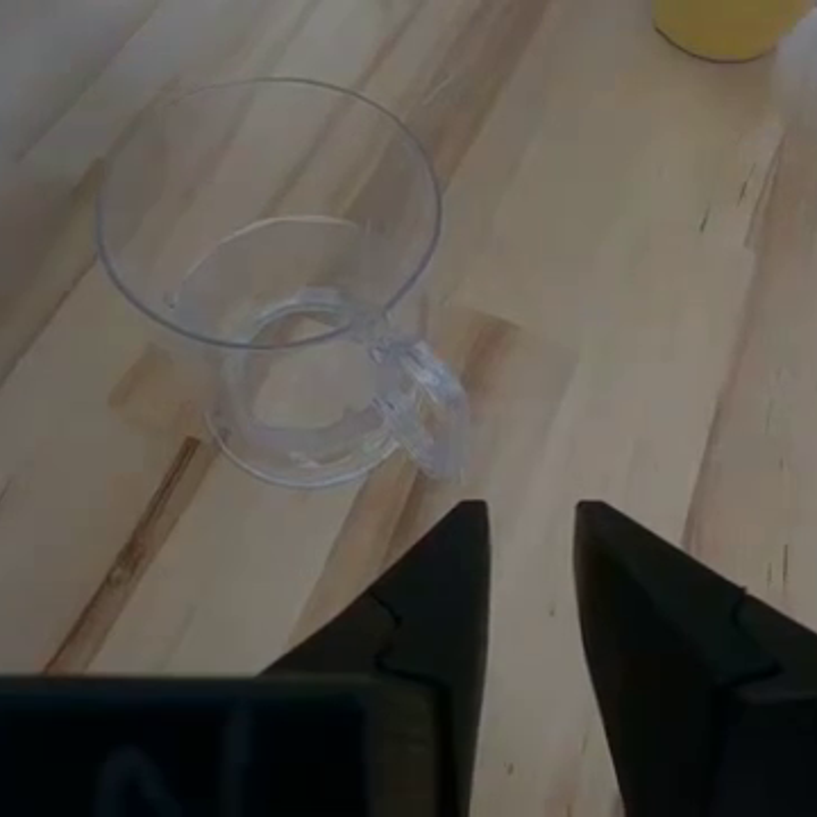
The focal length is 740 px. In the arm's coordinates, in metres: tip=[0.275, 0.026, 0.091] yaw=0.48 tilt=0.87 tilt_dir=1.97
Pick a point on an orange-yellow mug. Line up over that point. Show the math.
Orange-yellow mug: pixel (700, 32)
Spot straight below the gripper: (480, 674)
Error right in the image ~ 0.090 m
Error up in the image ~ 0.249 m
Image right, in the arm's axes = (cos(yaw), sin(yaw)) = (cos(0.48), sin(0.48)) = (0.887, 0.462)
Image up, in the arm's axes = (-sin(yaw), cos(yaw)) = (-0.462, 0.887)
Move = error right * image right + error up * image up = 0.090 * (0.887, 0.462) + 0.249 * (-0.462, 0.887) = (-0.035, 0.262) m
Goal = tip + move = (0.275, 0.026) + (-0.035, 0.262) = (0.240, 0.288) m
Length of the move = sqrt((-0.035)**2 + 0.262**2) = 0.264 m
Already lined up (within 0.02 m)? 0.264 >= 0.02, so no
